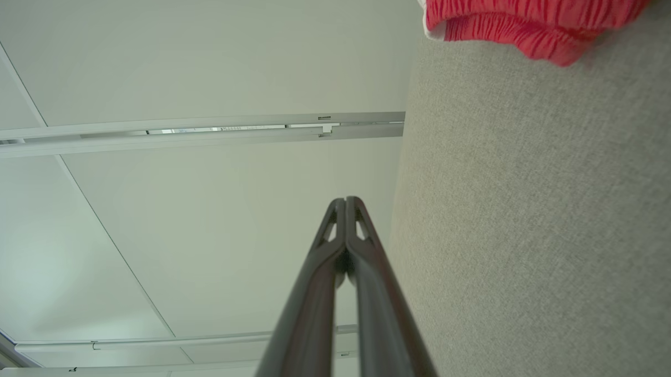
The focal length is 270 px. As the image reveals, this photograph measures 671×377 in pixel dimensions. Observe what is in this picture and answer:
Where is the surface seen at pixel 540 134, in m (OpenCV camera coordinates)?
(0.117, -0.030, 0.153)

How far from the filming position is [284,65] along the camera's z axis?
667mm

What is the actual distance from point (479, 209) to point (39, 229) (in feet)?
4.074

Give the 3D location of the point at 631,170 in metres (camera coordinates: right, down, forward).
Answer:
(0.123, -0.008, 0.109)

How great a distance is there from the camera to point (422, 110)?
329 millimetres

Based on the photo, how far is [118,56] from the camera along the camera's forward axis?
0.635 m

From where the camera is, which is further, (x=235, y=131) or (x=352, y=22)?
(x=235, y=131)

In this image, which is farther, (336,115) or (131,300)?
(131,300)

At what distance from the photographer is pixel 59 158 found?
2.387 feet

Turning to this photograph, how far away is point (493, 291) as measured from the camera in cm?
20.5

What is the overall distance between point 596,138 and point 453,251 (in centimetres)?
16.2

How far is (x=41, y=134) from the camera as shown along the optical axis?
698mm

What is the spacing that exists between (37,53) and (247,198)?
24.50 inches

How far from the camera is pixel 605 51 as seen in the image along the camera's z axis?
0.372 feet

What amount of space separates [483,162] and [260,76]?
61.4cm

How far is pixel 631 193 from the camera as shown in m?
0.109

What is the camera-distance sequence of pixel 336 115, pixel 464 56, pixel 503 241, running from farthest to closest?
pixel 336 115 → pixel 464 56 → pixel 503 241

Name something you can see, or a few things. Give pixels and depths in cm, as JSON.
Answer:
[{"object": "garment", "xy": [526, 13], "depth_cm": 11.1}]
